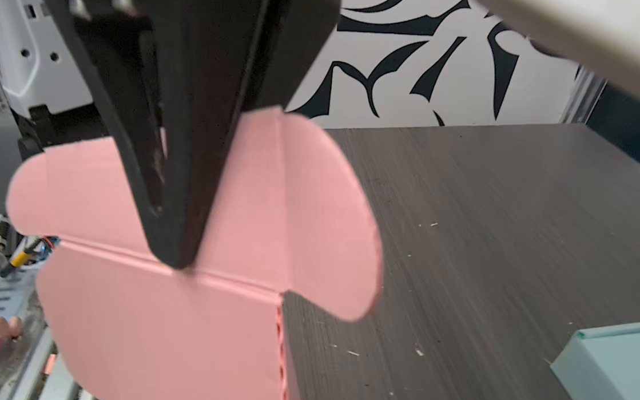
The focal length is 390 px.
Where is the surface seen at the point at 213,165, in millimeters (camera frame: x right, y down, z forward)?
(-26, -8, 93)

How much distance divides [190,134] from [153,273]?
0.06 m

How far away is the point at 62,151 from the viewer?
0.490 feet

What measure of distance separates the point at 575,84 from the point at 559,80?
35 mm

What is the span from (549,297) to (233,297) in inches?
15.38

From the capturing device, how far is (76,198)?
0.480ft

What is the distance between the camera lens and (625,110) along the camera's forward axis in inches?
27.31

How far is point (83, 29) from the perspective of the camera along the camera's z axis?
0.317 feet

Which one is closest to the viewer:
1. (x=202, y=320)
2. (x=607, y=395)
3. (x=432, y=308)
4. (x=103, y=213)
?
(x=202, y=320)

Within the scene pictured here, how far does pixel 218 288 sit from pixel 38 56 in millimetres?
272

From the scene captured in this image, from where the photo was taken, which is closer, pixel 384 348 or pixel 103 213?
pixel 103 213

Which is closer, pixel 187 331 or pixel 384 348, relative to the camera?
pixel 187 331

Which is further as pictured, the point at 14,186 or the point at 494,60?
the point at 494,60

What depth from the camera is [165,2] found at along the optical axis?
0.07 meters

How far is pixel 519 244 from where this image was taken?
455mm

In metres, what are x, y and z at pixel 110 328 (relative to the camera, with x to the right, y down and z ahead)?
(-0.089, 0.051, 0.155)

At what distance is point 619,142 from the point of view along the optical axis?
2.292 feet

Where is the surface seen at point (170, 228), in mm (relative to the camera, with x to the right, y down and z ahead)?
(-41, 8, 102)

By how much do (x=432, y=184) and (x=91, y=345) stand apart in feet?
1.50

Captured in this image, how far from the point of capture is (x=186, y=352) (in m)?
0.12

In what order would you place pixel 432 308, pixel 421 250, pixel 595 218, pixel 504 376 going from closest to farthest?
pixel 504 376 < pixel 432 308 < pixel 421 250 < pixel 595 218

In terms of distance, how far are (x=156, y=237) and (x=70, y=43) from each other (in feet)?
0.17

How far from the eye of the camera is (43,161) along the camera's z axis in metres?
0.16
